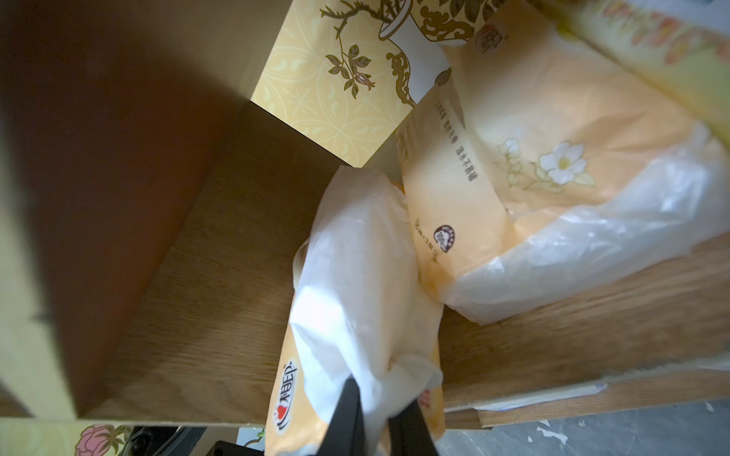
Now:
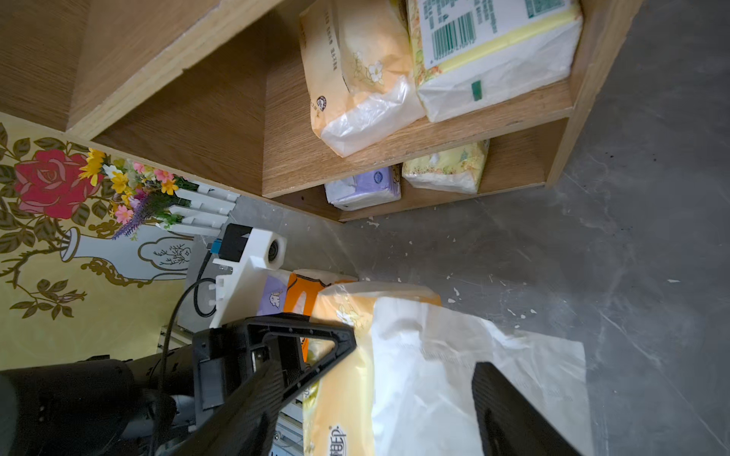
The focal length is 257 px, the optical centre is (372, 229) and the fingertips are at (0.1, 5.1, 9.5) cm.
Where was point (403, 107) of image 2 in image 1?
[687, 227]
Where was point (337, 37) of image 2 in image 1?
[465, 129]
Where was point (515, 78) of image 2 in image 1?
out of view
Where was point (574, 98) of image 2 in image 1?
out of view
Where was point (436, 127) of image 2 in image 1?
out of view
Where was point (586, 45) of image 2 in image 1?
out of view
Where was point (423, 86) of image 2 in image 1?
out of view
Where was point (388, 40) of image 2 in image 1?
[584, 96]
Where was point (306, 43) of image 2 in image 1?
[411, 158]
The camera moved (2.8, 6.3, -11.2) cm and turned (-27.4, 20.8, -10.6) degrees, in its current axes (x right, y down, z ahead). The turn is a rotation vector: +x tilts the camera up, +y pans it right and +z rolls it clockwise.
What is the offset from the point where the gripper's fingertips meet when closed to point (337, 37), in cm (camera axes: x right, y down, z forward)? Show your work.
In image 1: (465, 129)
Lens distortion: small, but non-square pixels can throw off triangulation
Depth by eye ≈ 20.6 cm
Right of the camera ≈ -2.9 cm
Down from the camera ≈ -14.4 cm
From the fingertips = (right, down, depth) − fingertips = (-2.9, -14.4, 20.6) − (0.1, 5.1, 9.5) = (-3.0, -19.5, 11.1) cm
Between the fingers? no
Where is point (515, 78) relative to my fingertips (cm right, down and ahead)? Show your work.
In image 1: out of view, so can't triangulate
Depth by eye ≈ 16.8 cm
Right of the camera ≈ 9.3 cm
Down from the camera ≈ -9.2 cm
From the fingertips = (right, down, depth) − fingertips = (9.3, -9.2, 16.8) − (0.1, 5.1, 9.5) = (9.2, -14.3, 7.3) cm
Between the fingers? no
